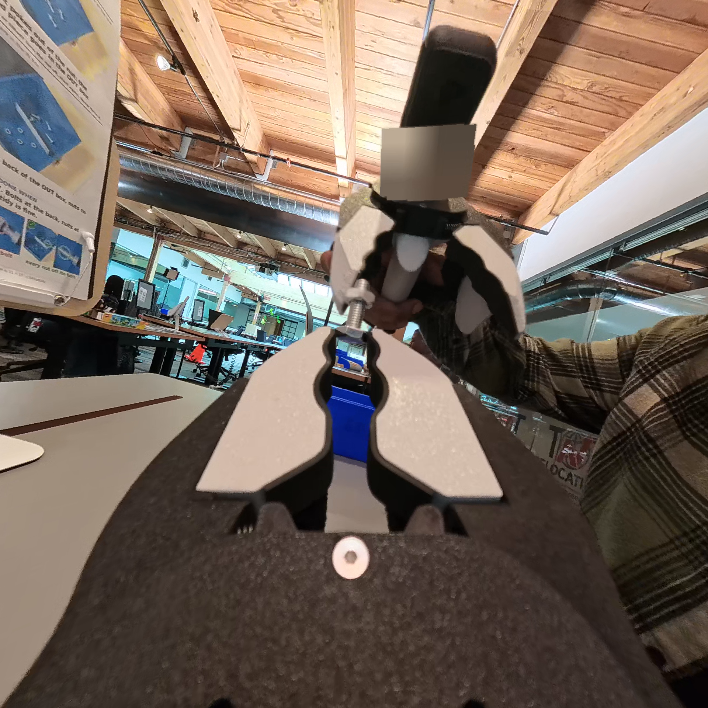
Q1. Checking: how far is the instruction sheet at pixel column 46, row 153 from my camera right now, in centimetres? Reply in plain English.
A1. The range from the camera to the instruction sheet at pixel column 46, row 153 is 28.4 centimetres.

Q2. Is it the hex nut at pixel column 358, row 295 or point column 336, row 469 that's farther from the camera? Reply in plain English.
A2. Of the hex nut at pixel column 358, row 295 and point column 336, row 469, the more distant from the viewpoint is point column 336, row 469.

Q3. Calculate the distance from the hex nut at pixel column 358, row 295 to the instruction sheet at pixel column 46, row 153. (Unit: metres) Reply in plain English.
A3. Taking depth into account, the hex nut at pixel column 358, row 295 and the instruction sheet at pixel column 46, row 153 are 0.366 metres apart.

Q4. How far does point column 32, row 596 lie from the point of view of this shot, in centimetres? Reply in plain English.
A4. The range from the camera to point column 32, row 596 is 16.8 centimetres.

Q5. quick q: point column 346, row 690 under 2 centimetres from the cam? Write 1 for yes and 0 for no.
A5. 0

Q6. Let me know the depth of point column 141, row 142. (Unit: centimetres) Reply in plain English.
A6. Looking through the camera, point column 141, row 142 is about 430.6 centimetres away.

